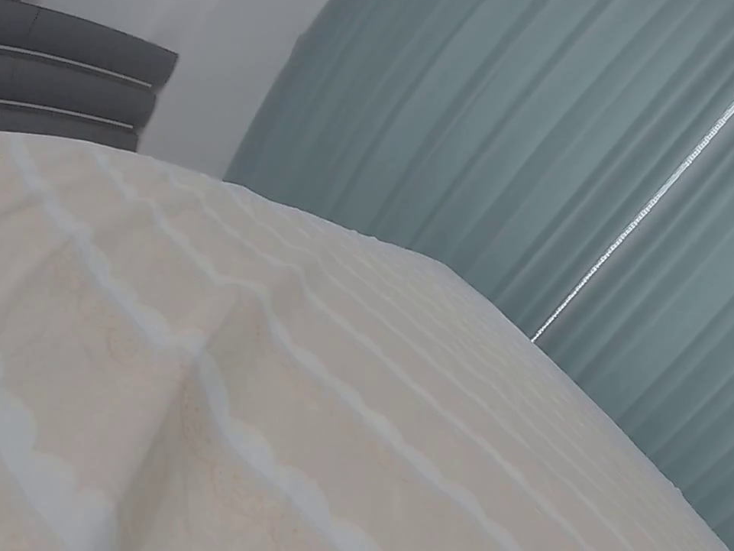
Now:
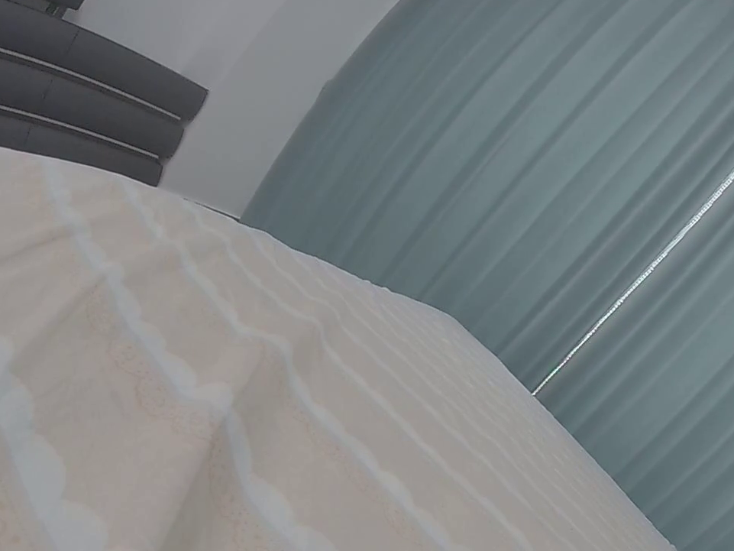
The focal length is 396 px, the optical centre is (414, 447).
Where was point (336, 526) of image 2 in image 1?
[320, 464]
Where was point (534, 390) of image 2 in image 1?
[533, 336]
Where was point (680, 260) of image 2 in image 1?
[677, 198]
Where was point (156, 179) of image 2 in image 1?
[130, 148]
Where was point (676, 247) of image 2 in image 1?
[672, 185]
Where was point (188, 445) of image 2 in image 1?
[161, 391]
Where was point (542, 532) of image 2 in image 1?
[542, 470]
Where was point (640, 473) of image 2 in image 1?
[643, 415]
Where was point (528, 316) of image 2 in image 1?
[523, 259]
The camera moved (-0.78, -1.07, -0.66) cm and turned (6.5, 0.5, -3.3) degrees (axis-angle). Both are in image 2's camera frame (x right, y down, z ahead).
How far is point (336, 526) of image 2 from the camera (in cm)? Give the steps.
Same point in image 1: (320, 464)
Lens distortion: small
Without the rotation = (320, 464) rotated by (-6.5, -0.5, 3.3) degrees = (313, 504)
Parallax in x = 313 - 336 = -23 px
Pixels from centre = 313 - 414 = -101 px
Depth = (focal length × move right - pixels from centre × move ahead) / parallax = (396 × (-0.78) - (-101) × (-0.66)) / (-23) = (-308.88 - 66.66) / (-23) = -375.54 / (-23) = 16.3 cm
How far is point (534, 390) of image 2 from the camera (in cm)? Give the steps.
Same point in image 1: (533, 336)
Lens distortion: small
Without the rotation = (533, 336) rotated by (-6.5, -0.5, 3.3) degrees = (531, 390)
Parallax in x = 531 - 534 = -3 px, too small to triangulate
Depth by eye ≈ 135.4 cm
